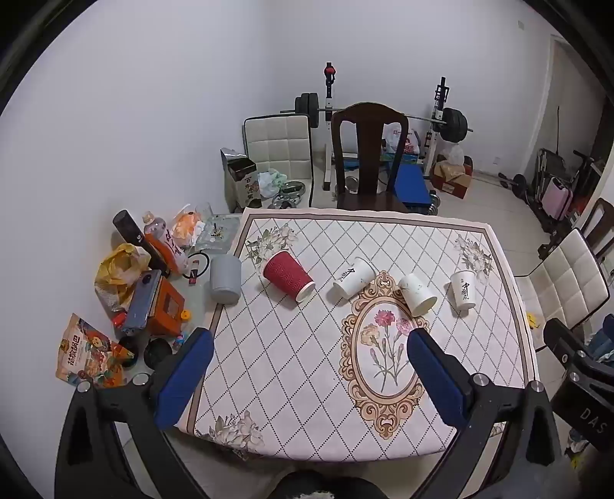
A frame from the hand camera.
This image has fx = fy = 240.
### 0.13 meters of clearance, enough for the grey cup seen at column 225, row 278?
Yes.

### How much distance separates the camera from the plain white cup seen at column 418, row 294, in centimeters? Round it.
50 centimeters.

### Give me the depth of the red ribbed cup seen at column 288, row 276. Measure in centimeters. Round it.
54 centimeters.

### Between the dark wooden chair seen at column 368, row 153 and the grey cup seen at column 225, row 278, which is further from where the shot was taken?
The dark wooden chair.

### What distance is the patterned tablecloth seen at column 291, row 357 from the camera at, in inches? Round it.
19 inches.

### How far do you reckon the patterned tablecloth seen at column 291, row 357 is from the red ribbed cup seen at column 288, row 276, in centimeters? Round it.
18 centimeters.

